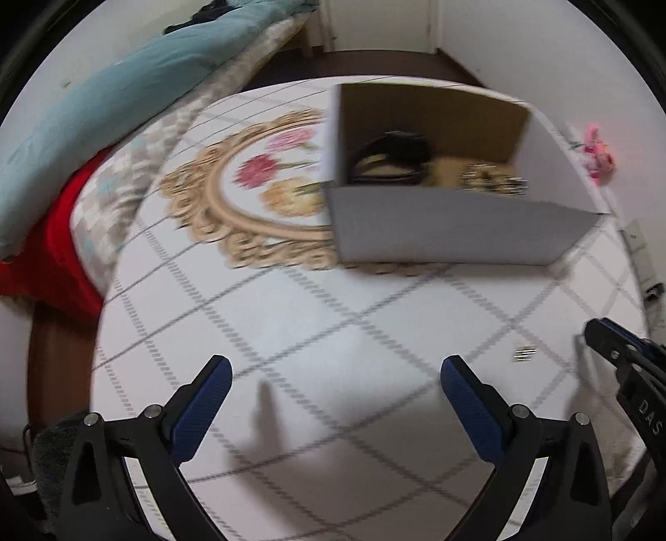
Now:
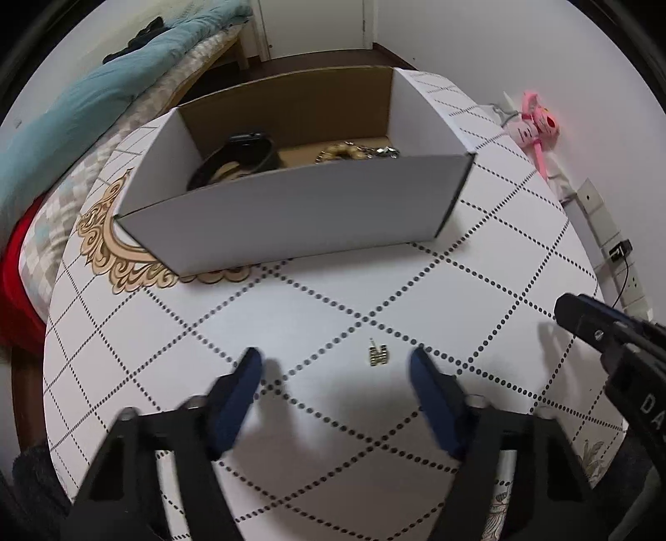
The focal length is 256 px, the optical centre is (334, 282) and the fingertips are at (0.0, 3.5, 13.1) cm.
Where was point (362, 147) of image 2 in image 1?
[500, 173]
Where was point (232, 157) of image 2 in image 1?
[383, 149]
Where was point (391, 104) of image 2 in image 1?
[521, 139]
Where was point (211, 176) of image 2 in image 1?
[357, 162]
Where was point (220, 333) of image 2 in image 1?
[399, 326]
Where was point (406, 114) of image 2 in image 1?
[539, 154]
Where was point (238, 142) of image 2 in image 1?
[397, 138]
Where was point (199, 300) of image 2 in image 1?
[365, 288]
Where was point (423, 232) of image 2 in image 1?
[547, 260]
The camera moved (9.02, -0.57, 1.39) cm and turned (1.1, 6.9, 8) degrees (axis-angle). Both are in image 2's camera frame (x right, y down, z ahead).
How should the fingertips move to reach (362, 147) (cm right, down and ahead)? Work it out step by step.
In image 1: (500, 173)
Lens distortion: too large to triangulate
Depth ≈ 19.0 cm
Right of the camera ≈ 2.3 cm
Down from the camera ≈ -11.1 cm
From the fingertips = (right, down, depth) − fingertips = (2.3, -11.1, 19.0) − (0.0, 3.5, 13.1) = (2.3, -14.6, 5.9) cm
Would the fingertips close on that exact spot? no
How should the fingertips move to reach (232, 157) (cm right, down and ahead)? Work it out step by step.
In image 1: (383, 149)
Lens distortion: too large to triangulate
Depth ≈ 18.5 cm
Right of the camera ≈ -8.6 cm
Down from the camera ≈ -10.6 cm
From the fingertips = (right, down, depth) − fingertips = (-8.6, -10.6, 18.5) − (0.0, 3.5, 13.1) = (-8.6, -14.1, 5.4) cm
Would the fingertips close on that exact spot? no
